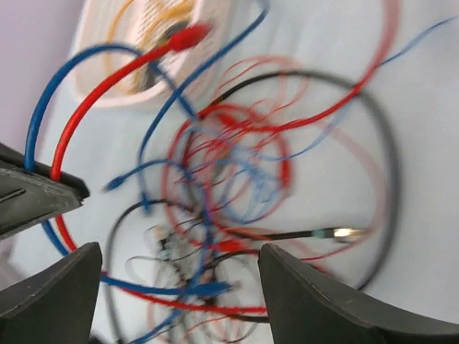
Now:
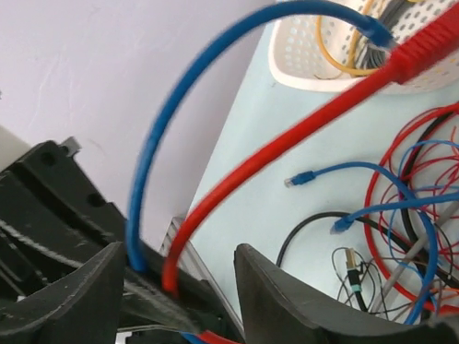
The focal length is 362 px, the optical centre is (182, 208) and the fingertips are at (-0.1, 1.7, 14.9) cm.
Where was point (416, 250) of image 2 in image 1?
[197, 212]
